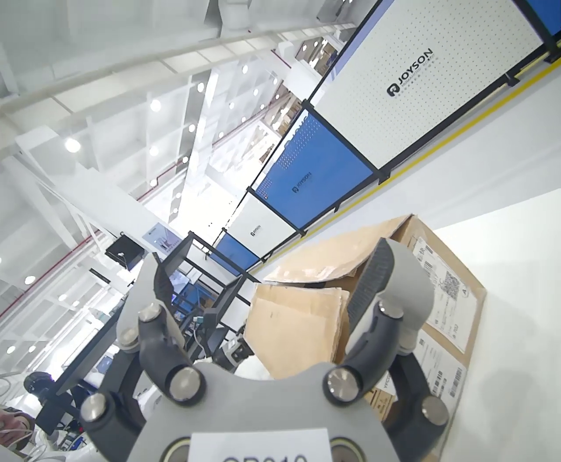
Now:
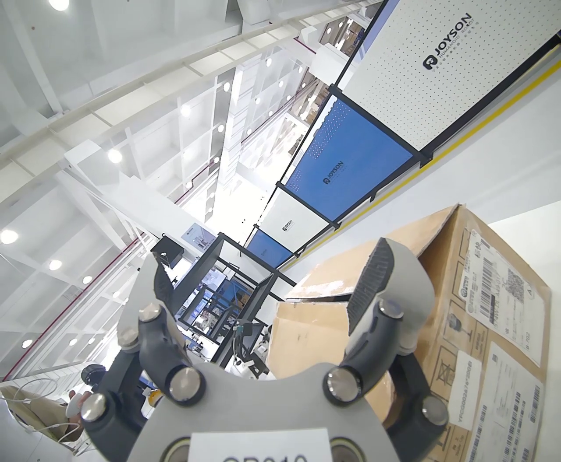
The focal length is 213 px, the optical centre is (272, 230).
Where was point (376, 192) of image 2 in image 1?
[340, 204]
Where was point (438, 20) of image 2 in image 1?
[403, 52]
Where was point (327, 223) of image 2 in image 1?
[294, 230]
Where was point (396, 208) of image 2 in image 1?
[357, 218]
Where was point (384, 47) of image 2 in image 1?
[354, 71]
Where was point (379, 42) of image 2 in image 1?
[350, 66]
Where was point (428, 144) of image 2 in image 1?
[386, 164]
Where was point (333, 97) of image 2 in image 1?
[305, 111]
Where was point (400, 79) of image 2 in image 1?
[366, 102]
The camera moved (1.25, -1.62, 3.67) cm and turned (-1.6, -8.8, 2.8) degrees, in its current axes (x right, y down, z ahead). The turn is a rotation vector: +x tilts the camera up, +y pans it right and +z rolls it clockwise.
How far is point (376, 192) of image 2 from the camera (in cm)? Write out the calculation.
In image 1: (340, 204)
Lens distortion: small
Corrected for the turn = (340, 204) rotated by (1.6, 8.8, -2.8) degrees = (377, 192)
Disparity in x = 377 − 376 = 1 px, too small to triangulate
Estimated depth ≈ 263.6 cm
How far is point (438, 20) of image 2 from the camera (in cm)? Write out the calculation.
In image 1: (403, 52)
Lens distortion: too large to triangulate
Estimated depth ≈ 130.6 cm
